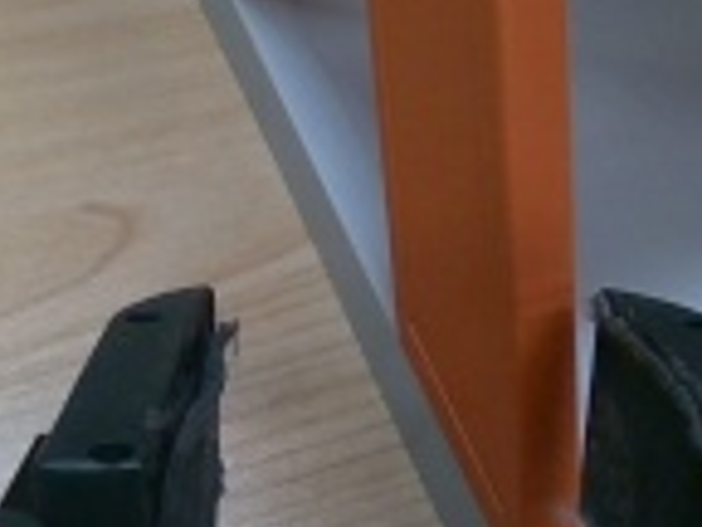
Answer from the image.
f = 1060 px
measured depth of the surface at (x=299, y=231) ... 16.0 cm.
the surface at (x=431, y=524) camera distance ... 13.4 cm.
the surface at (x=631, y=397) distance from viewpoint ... 8.9 cm.
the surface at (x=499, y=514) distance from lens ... 11.8 cm.
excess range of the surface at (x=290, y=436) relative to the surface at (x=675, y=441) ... 5.7 cm.
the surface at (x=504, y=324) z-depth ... 10.5 cm.
